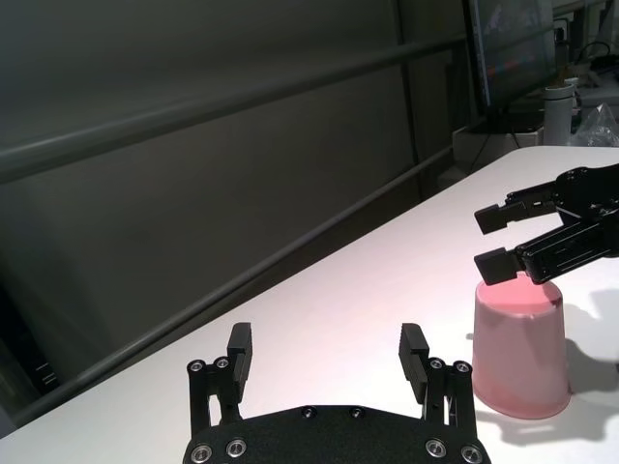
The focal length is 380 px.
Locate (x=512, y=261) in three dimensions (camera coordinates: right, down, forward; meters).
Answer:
(0.117, 0.017, 0.215)

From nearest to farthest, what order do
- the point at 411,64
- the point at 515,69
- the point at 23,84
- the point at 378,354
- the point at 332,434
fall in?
the point at 332,434
the point at 378,354
the point at 23,84
the point at 515,69
the point at 411,64

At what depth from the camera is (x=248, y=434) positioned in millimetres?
99

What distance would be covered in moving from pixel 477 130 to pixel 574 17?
162.8cm

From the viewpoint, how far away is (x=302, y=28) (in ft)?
3.478

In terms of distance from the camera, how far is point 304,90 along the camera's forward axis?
82.4 centimetres

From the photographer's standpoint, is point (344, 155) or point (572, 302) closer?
point (572, 302)

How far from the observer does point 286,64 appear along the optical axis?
1045 millimetres

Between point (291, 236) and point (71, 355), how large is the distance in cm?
63.1

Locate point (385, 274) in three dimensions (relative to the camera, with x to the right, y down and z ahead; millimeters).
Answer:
(99, 53, 474)

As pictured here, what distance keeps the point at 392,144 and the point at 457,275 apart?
1.055m

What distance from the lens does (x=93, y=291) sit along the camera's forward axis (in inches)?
30.82

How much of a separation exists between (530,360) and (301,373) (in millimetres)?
190

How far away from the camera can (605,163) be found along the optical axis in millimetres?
623

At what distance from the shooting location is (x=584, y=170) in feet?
0.777

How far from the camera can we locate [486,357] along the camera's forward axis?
0.264 m

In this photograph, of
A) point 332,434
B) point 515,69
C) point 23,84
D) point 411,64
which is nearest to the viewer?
point 332,434

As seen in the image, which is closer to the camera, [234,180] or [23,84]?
[23,84]

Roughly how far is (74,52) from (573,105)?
1.203 meters

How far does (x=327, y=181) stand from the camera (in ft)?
3.993

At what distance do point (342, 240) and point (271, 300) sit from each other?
0.849 m

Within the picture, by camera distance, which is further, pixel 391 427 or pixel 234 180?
pixel 234 180

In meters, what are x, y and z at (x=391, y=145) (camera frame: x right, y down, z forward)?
(0.316, -0.320, 1.408)
